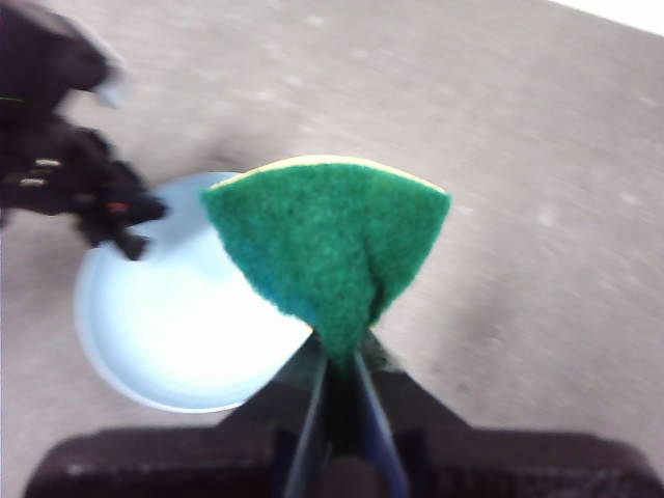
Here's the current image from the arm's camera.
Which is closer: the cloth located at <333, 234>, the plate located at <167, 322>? the cloth
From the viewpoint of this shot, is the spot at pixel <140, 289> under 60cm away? yes
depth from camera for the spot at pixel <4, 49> 23.4cm
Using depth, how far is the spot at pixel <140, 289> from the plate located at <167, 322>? 3.8cm
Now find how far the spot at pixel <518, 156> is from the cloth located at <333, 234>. 42.4cm
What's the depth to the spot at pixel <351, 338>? 11.1cm
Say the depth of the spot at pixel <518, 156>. 48.0cm
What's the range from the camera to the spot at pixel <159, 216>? 37.6cm
